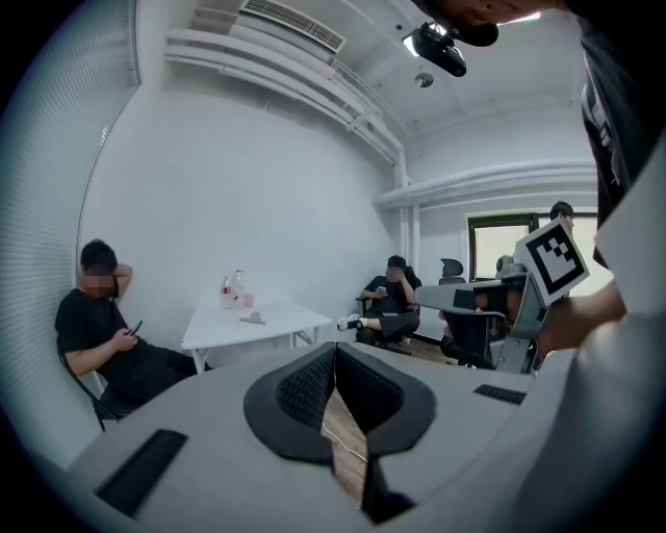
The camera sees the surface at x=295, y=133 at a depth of 141.8 cm.
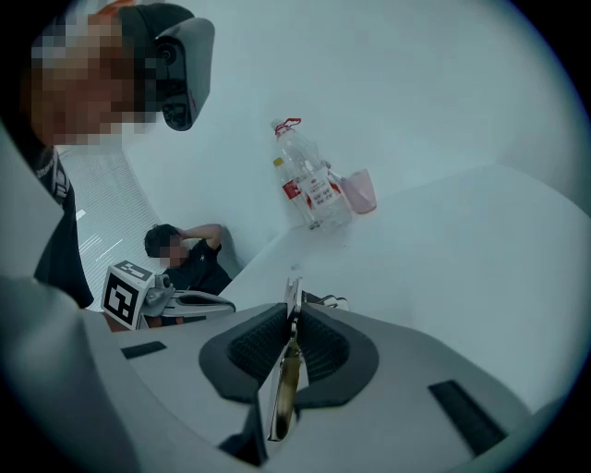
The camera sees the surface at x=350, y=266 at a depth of 21.9 cm.
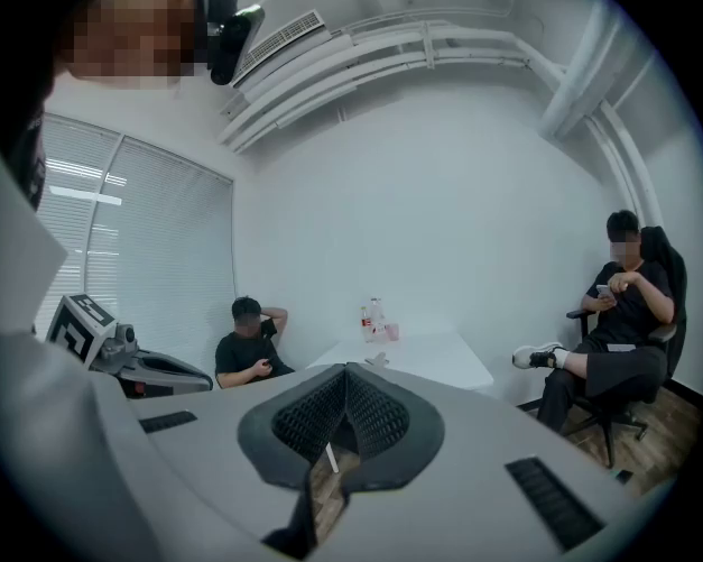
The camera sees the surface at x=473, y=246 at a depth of 93.8 cm.
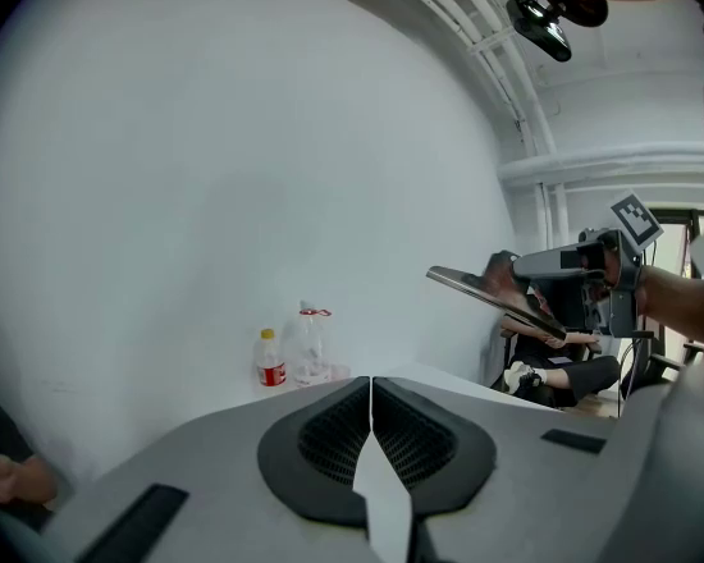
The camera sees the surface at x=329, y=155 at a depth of 48.6 cm.
